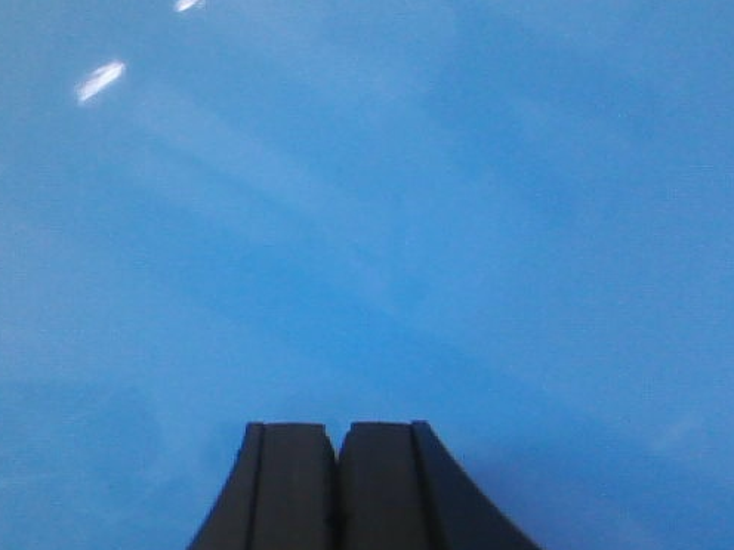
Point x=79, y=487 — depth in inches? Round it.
6

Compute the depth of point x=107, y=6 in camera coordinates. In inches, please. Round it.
7

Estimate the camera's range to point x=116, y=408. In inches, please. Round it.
6

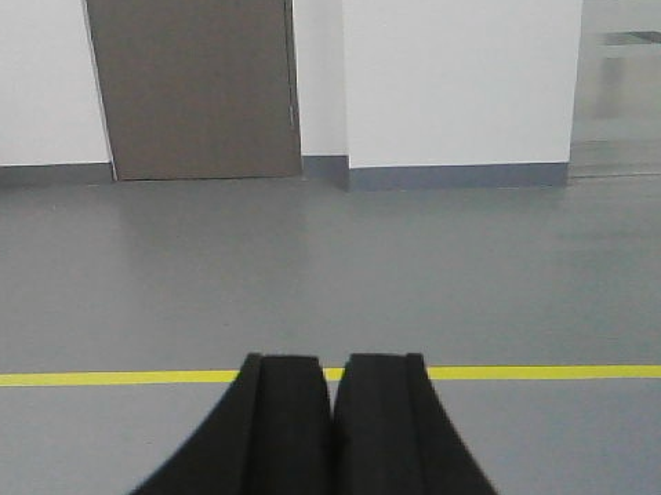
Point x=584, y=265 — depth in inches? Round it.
86

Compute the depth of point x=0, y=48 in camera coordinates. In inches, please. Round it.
120

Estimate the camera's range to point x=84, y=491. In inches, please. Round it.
55

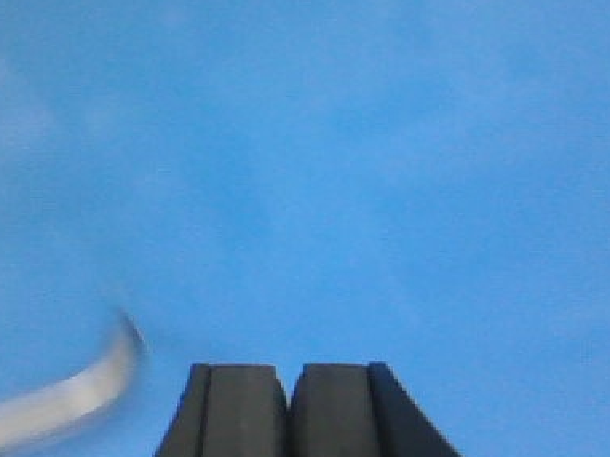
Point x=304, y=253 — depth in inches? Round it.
15

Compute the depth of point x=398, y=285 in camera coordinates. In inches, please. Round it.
15

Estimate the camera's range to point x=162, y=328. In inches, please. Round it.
15

